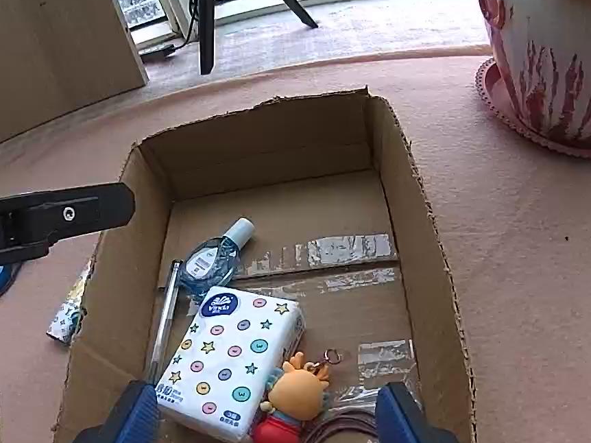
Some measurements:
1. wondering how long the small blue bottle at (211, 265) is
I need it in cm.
5.0 centimetres.
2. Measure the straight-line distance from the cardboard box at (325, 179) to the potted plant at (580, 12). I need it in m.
Looks like 0.208 metres.
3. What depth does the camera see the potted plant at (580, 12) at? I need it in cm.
Maybe 15.2 centimetres.
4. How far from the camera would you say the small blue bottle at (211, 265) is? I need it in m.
About 0.245 metres from the camera.
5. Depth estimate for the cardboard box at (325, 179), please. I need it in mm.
That's 287 millimetres.
